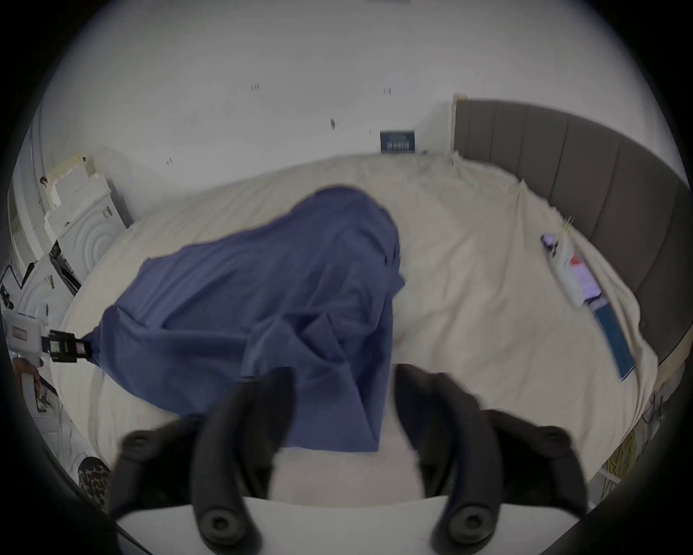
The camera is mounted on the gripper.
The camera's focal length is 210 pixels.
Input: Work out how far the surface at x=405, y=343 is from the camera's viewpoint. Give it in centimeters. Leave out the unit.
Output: 20.2
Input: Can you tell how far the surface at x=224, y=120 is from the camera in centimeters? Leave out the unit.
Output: 70.3
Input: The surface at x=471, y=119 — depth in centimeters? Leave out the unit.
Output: 56.0
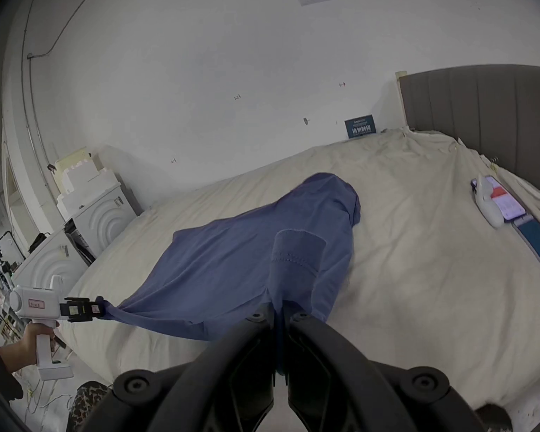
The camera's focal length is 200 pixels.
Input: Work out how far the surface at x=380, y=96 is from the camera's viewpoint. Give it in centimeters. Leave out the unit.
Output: 90.8
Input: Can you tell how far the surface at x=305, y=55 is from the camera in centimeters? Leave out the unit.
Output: 87.6
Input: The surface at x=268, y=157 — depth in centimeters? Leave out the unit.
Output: 123.7
